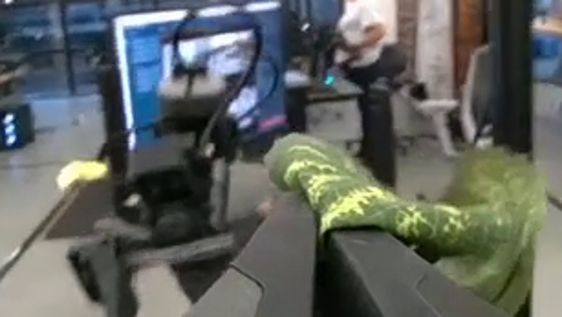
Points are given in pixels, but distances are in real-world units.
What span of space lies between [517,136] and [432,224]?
60.6 centimetres

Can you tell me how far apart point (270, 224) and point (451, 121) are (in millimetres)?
4647

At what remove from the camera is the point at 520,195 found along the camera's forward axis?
106mm

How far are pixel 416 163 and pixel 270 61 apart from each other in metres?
2.898

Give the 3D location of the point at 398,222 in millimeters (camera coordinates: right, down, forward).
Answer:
(18, 10, 91)

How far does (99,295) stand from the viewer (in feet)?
1.502

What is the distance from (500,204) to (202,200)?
0.383 m

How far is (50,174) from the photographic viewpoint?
5522 millimetres

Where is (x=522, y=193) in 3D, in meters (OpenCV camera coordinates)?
(0.043, 0.006, 0.107)

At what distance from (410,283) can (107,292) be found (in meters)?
0.397

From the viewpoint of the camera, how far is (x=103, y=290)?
1.438 feet

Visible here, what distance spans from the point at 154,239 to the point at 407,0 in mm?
5290

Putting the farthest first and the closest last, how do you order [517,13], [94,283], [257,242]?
[517,13], [94,283], [257,242]

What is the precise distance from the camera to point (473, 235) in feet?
0.328

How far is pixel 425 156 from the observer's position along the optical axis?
4630mm

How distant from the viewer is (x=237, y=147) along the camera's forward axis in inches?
22.68

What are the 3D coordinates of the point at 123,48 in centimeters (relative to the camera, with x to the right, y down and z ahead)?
(-35.7, -24.9, 131.7)

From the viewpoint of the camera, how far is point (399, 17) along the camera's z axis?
5352 mm

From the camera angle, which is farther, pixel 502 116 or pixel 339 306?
pixel 502 116

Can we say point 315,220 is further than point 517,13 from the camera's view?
No

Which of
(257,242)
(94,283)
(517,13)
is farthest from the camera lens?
(517,13)

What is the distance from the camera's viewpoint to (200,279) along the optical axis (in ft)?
1.578
